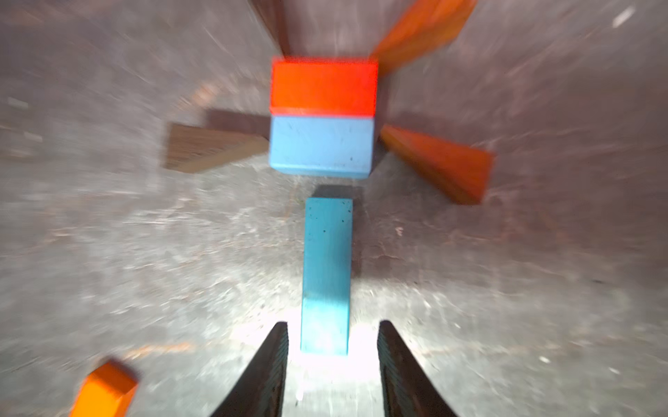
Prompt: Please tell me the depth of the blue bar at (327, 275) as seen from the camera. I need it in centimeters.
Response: 14.3 cm

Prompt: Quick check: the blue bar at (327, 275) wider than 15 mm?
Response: yep

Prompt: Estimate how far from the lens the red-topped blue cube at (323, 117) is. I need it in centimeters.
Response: 13.0 cm

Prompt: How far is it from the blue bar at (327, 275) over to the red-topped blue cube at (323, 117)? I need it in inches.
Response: 3.4 in

